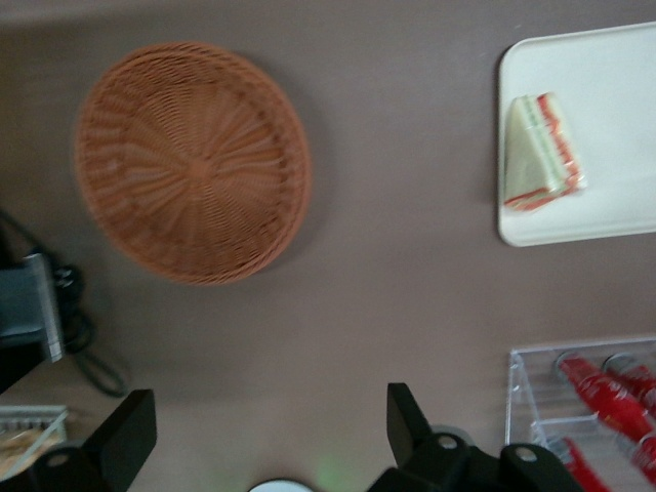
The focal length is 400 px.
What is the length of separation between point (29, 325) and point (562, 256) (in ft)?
2.47

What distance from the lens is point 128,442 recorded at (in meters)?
0.12

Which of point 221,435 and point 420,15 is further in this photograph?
point 221,435

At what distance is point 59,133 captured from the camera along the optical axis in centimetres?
53.1

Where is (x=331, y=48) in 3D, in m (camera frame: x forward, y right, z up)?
(0.498, 0.001, 0.255)

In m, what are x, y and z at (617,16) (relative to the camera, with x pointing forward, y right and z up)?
(0.484, 0.349, 0.285)

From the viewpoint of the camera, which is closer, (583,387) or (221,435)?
(583,387)

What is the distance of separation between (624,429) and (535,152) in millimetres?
377

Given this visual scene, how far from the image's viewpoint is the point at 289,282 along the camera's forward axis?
23.25 inches

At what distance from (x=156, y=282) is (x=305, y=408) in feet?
1.03

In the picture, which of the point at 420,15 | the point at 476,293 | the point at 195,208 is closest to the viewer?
the point at 420,15

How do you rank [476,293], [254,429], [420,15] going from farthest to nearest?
1. [254,429]
2. [476,293]
3. [420,15]

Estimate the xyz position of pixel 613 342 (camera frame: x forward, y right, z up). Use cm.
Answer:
(61.1, 43.7, -14.2)

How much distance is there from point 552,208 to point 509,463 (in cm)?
53.9

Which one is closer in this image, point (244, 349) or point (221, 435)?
point (244, 349)

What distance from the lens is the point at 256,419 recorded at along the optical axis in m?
0.66

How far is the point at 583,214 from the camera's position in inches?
21.75

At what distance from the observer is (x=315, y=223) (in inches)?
22.18

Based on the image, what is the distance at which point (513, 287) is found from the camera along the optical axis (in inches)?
23.17

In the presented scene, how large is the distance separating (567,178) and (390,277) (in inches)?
10.15

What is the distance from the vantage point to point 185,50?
18.14 inches

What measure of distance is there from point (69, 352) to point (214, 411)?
243mm

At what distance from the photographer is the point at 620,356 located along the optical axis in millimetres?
613
